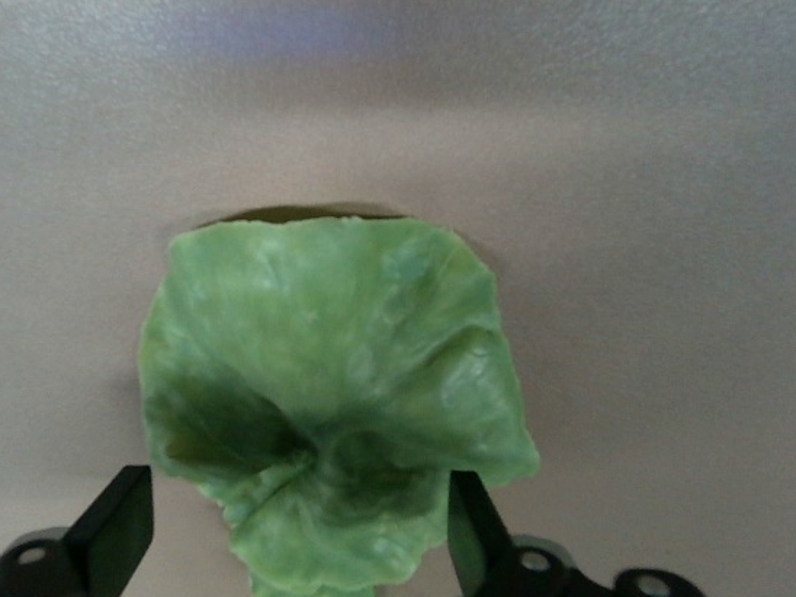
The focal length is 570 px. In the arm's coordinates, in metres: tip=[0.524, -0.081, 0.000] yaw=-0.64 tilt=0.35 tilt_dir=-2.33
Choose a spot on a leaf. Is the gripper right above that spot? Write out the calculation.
Leaf: pixel (331, 423)
Going straight down, the gripper lands at: (300, 502)
Offset right in the picture ≈ 0.011 m
Offset up in the picture ≈ 0.038 m
Picture right, in the arm's axes = (cos(yaw), sin(yaw)) = (cos(-0.64), sin(-0.64)) = (0.802, -0.597)
Picture up, in the arm's axes = (-sin(yaw), cos(yaw)) = (0.597, 0.802)
Move = offset right × picture right + offset up × picture up = 0.011 × (0.802, -0.597) + 0.038 × (0.597, 0.802) = (0.032, 0.024) m
New position = tip + move = (0.524, -0.081) + (0.032, 0.024) = (0.556, -0.057) m
Distance to move = √(0.032² + 0.024²) = 0.040 m
Lined up (within 0.02 m)? 0.040 ≥ 0.02, so no
